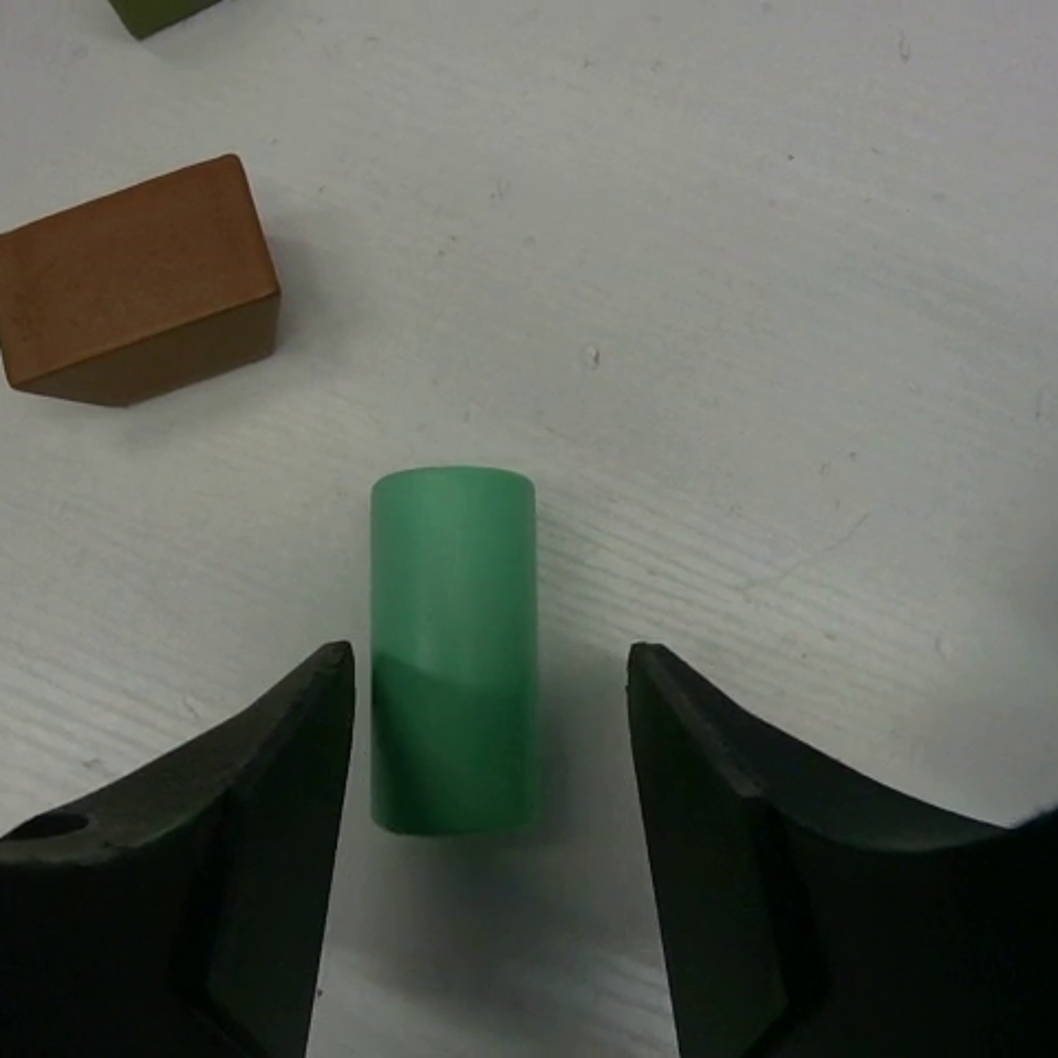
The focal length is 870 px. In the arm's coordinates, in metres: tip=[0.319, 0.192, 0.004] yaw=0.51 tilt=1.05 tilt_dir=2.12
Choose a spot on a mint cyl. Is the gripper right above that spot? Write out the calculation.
Mint cyl: pixel (455, 651)
Where the gripper would land: (496, 647)
Gap right in the image ≈ -0.005 m
Gap up in the image ≈ -0.001 m
Image right, in the arm's axes = (cos(yaw), sin(yaw)) = (cos(0.51), sin(0.51)) = (0.873, 0.488)
Image up, in the arm's axes = (-sin(yaw), cos(yaw)) = (-0.488, 0.873)
Move = gap right × image right + gap up × image up = -0.005 × (0.873, 0.488) + (-0.001) × (-0.488, 0.873) = (-0.004, -0.003) m
New position = tip + move = (0.319, 0.192) + (-0.004, -0.003) = (0.315, 0.189) m
Distance to move = √((-0.004)² + (-0.003)²) = 0.005 m
Lined up (within 0.02 m)? 0.005 < 0.02, so yes
